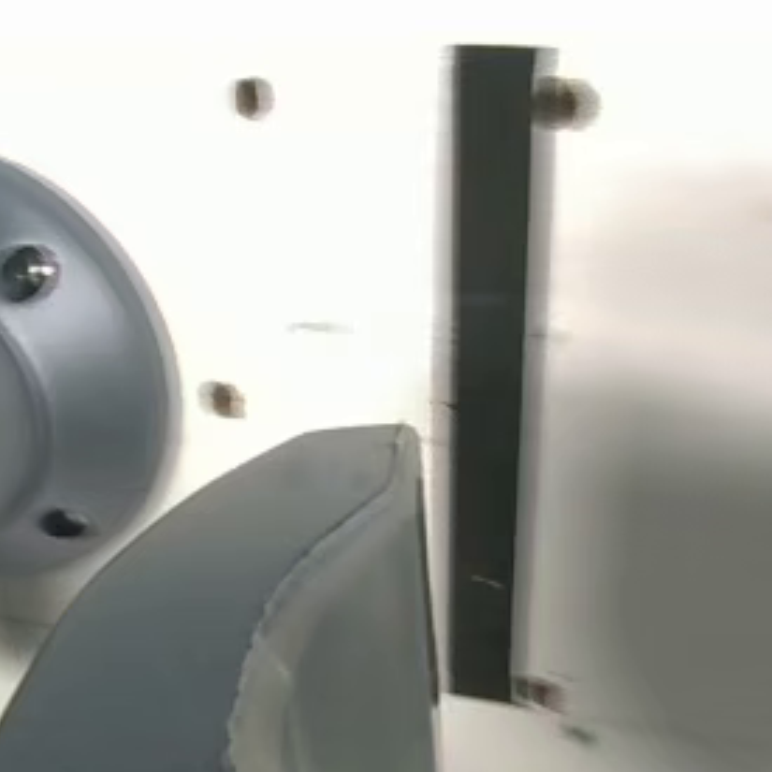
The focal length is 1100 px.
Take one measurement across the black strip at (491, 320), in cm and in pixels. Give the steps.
Physical size ≈ 14.7 cm
Edge pixels: (475, 693), (503, 48)
Size in the image = √((503 - 475)² + (693 - 48)²) = 646 px
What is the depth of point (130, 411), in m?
0.248
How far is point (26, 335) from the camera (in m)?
0.235
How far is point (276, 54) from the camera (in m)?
0.215
